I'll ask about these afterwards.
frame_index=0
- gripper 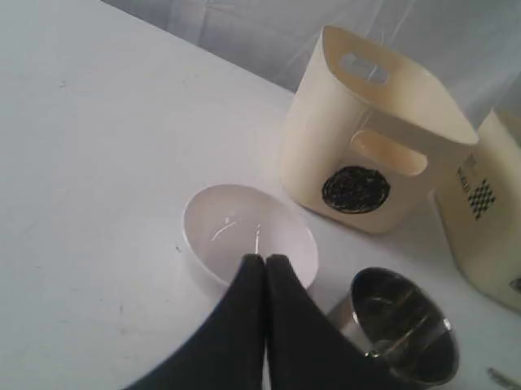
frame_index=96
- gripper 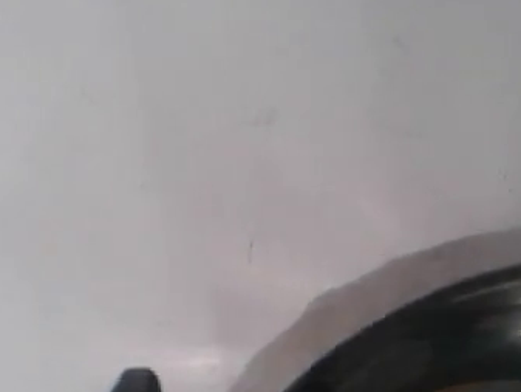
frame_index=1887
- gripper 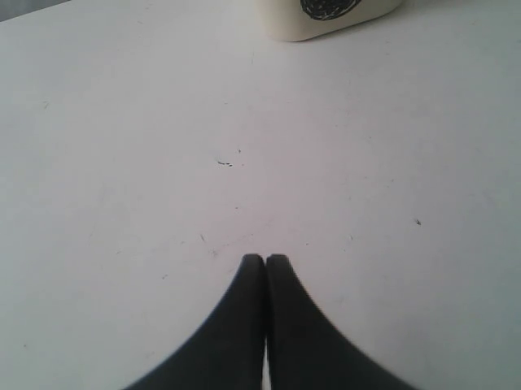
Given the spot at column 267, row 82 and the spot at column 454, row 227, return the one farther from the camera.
The spot at column 267, row 82
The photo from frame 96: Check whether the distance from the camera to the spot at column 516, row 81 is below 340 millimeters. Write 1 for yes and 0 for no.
1
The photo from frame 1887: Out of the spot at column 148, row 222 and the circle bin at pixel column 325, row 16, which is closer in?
The spot at column 148, row 222
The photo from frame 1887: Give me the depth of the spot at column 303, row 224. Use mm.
263 millimeters
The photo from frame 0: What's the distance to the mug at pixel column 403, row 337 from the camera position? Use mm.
283 millimeters
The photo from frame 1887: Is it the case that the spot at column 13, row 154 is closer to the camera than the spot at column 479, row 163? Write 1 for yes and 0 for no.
0
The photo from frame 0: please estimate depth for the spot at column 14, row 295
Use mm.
250 millimeters
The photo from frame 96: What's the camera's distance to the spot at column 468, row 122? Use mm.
159 millimeters
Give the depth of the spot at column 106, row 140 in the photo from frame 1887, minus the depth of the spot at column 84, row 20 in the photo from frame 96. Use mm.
233 millimeters
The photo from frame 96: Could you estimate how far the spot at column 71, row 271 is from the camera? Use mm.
154 millimeters
